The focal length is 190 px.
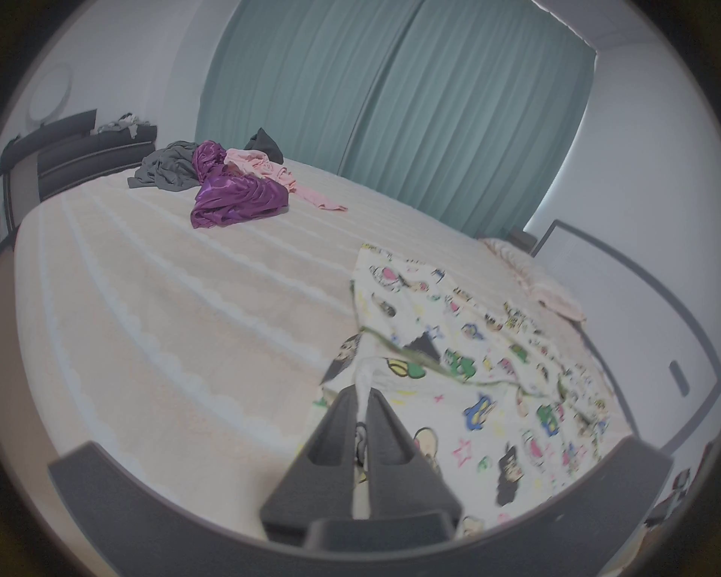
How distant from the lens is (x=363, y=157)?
4.244ft

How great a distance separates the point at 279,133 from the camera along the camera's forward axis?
1.285m

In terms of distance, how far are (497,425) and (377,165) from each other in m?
1.574

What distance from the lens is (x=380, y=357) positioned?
16.9 cm

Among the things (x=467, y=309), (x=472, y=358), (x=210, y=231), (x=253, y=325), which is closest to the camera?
(x=253, y=325)

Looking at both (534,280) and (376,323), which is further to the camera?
(534,280)

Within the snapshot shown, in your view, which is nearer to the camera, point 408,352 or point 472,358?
point 408,352

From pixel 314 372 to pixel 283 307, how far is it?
0.254 ft

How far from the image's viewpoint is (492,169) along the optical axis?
1.151 metres

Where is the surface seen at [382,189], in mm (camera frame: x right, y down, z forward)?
(182, -763, 1403)

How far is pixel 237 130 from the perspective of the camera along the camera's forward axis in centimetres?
130.1

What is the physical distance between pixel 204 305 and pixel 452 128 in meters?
1.677

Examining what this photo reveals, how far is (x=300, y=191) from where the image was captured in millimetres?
532

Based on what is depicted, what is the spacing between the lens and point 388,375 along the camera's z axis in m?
0.147

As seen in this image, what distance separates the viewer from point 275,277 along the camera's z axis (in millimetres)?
226

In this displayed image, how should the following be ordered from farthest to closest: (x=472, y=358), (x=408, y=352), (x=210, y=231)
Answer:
(x=210, y=231) > (x=472, y=358) > (x=408, y=352)

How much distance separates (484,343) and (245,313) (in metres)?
0.312

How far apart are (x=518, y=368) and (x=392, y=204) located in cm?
93.0

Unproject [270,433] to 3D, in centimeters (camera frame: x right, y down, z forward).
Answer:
(-5.9, 9.6, 10.4)

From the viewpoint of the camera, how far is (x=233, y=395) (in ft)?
0.370

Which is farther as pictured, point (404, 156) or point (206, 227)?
point (404, 156)

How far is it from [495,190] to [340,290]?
5.456 feet

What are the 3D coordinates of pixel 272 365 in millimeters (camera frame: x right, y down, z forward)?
(-70, 62, 144)
